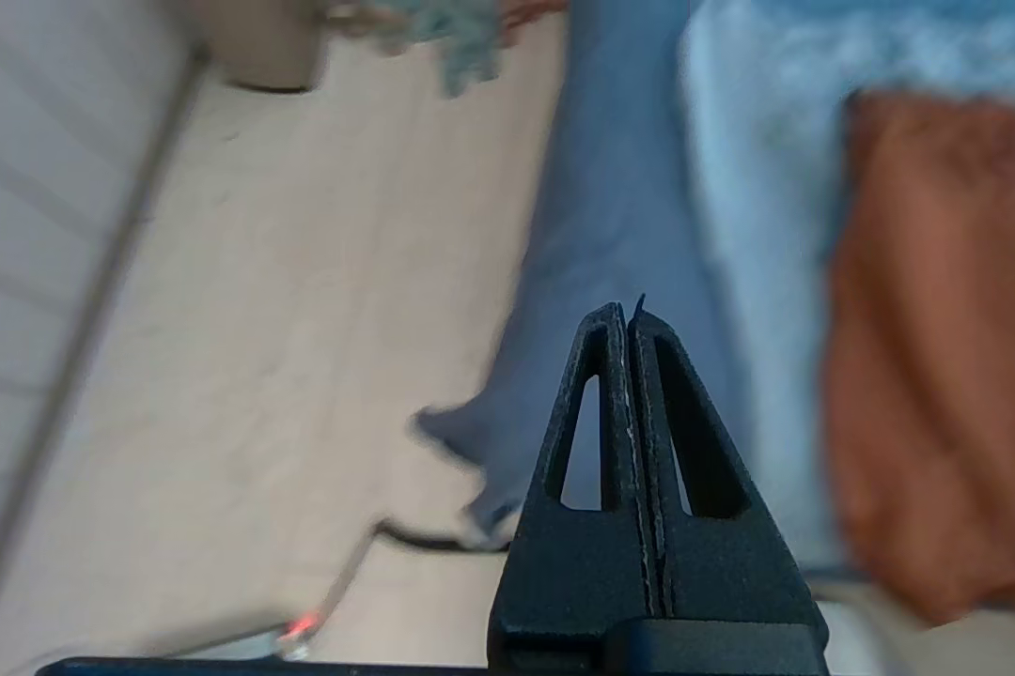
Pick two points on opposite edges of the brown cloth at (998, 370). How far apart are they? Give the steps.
True size ≈ 41.4 cm
Edges: (998, 102), (998, 602)
Size in pixels = 602 − 102 = 500 px
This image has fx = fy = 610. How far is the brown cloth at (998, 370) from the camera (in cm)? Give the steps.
Distance = focal length × true size / size in pixels = 610 × 41.4 / 500 = 50.5 cm
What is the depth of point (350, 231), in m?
1.154
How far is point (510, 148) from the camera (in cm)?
124.8
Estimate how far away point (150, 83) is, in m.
1.069
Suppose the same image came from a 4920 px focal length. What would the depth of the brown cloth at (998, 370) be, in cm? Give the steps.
Distance = focal length × true size / size in pixels = 4920 × 41.4 / 500 = 407.4 cm
